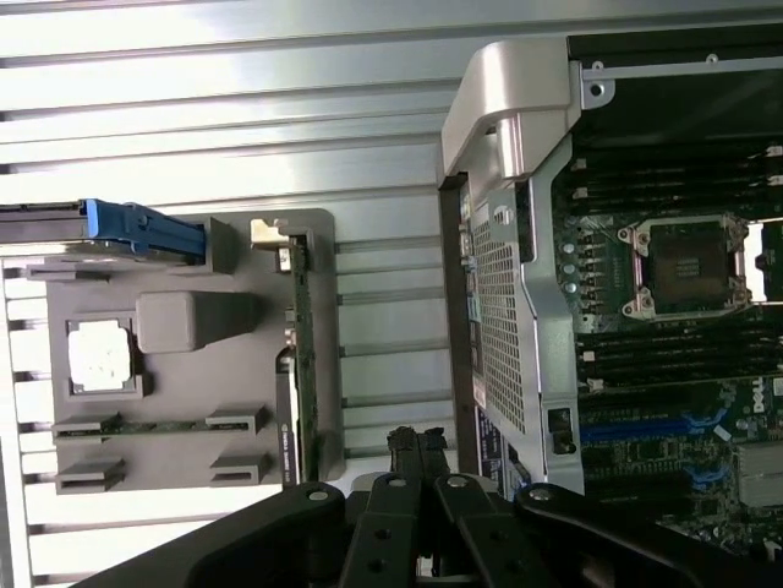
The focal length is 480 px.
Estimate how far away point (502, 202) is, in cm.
21.8
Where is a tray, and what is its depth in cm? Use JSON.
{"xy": [184, 312], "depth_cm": 22.4}
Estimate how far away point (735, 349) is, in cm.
35.5
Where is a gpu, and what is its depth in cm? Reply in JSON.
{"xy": [301, 355], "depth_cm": 29.6}
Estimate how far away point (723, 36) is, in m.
0.20
